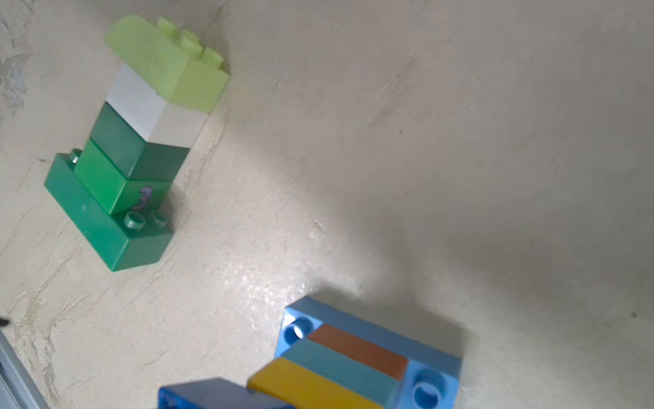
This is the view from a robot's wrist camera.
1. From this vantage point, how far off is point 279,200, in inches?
Depth: 7.3 in.
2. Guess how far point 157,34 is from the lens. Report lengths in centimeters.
Point 157,34 sits about 16.8 cm away.
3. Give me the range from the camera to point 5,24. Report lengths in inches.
It's roughly 9.7 in from the lens.
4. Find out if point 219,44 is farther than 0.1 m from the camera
Yep.
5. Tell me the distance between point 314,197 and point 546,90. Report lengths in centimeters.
About 8.5 cm apart.
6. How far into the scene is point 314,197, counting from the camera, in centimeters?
Its depth is about 18.1 cm.
